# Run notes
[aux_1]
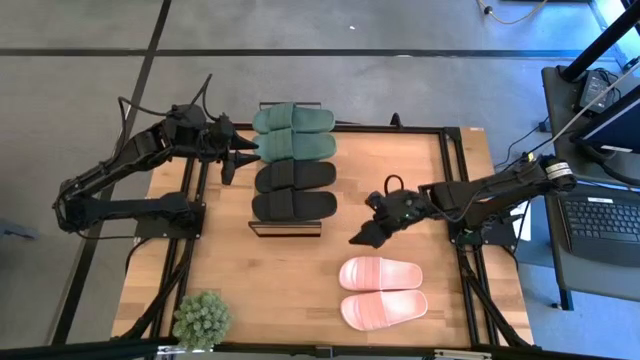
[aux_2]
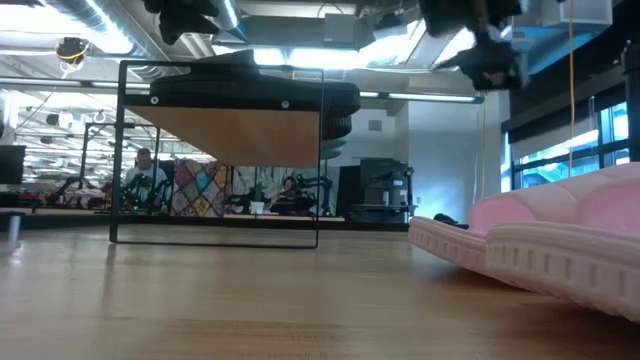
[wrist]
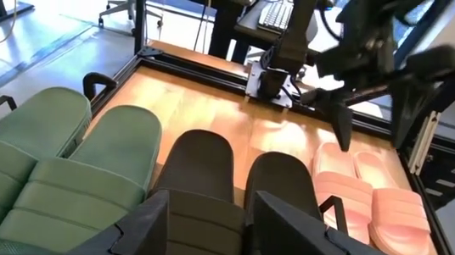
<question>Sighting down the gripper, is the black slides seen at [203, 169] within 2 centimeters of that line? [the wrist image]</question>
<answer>nope</answer>
